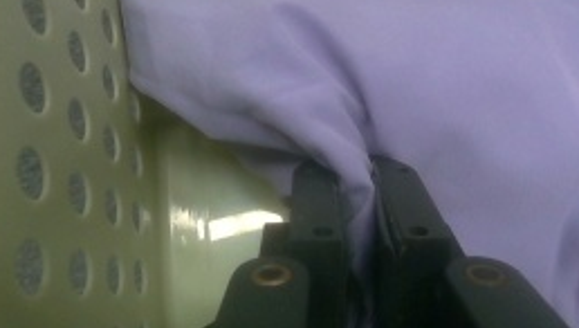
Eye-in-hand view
Prompt: what's the real distance the point at column 236, row 194 to the point at column 286, row 201
Response: The distance is about 0.021 metres.

Prompt: Guess how far the point at column 236, row 194 is from the lens.
Response: That's 0.147 metres.

Prompt: Would you say the point at column 333, row 84 sits under 0.2 metres away from the camera? (yes/no)
Response: yes

Prompt: Find the distance between the point at column 355, row 28 and the camera.
Response: 0.111 metres or so.

Prompt: Find the distance between the point at column 470, row 66 and the camera.
Response: About 0.115 metres.

Prompt: Which is at less depth: the point at column 34, row 324 or the point at column 286, row 201?
Response: The point at column 34, row 324 is nearer.

